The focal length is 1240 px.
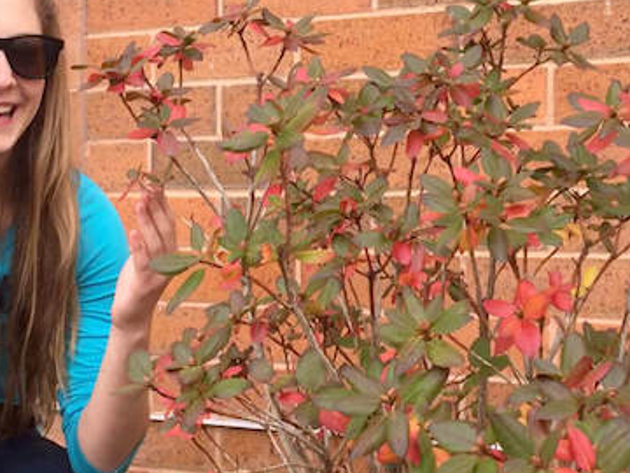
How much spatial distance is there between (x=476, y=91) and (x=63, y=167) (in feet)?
3.04

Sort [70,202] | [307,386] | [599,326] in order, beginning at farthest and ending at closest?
1. [599,326]
2. [70,202]
3. [307,386]

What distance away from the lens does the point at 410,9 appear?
9.77 ft

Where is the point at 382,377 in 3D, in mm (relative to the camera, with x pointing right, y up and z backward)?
(75, -158, -1399)

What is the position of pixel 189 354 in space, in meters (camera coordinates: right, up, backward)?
(-0.15, -0.14, -1.44)

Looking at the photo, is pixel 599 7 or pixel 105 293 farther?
pixel 599 7

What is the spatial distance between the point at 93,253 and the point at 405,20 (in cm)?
108

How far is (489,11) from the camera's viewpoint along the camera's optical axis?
5.46 ft

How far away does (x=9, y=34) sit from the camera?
2.06 metres

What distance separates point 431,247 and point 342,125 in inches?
9.5

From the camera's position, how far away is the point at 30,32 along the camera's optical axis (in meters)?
2.11

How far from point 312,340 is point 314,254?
103 millimetres

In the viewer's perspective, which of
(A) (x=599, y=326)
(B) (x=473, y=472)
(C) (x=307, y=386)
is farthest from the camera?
(A) (x=599, y=326)

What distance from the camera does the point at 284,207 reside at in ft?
5.19

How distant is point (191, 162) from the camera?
10.4 ft

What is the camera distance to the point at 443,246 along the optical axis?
135cm

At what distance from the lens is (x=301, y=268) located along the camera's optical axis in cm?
297

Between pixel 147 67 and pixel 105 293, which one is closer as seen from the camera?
pixel 105 293

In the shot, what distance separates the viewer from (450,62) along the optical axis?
5.33ft

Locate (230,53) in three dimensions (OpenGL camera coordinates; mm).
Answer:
(-215, 464, -3136)

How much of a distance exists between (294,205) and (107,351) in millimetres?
539

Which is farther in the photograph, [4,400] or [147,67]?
[147,67]

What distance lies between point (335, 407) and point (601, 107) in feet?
1.49
